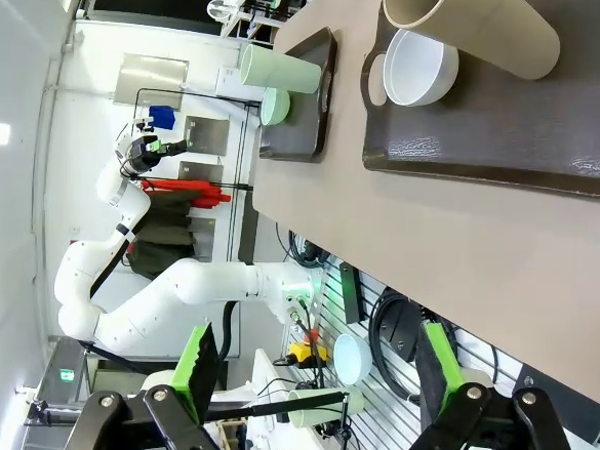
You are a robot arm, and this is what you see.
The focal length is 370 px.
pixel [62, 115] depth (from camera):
12.0 ft
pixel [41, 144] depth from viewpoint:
11.4 ft
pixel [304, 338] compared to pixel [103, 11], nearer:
Pixel [304, 338]
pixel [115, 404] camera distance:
0.3 ft
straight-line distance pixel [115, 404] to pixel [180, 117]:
14.7 ft
